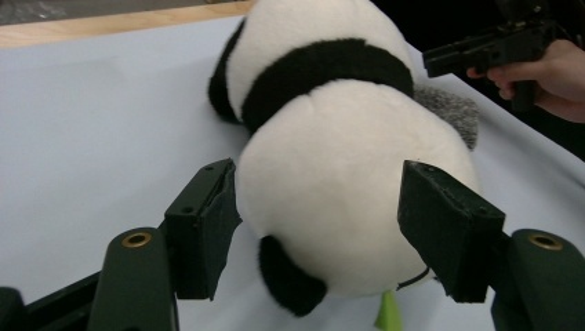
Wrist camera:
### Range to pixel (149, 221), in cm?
19.5

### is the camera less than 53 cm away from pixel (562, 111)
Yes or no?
Yes

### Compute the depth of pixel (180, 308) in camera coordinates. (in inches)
6.7

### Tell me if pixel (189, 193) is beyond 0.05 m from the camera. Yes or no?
Yes

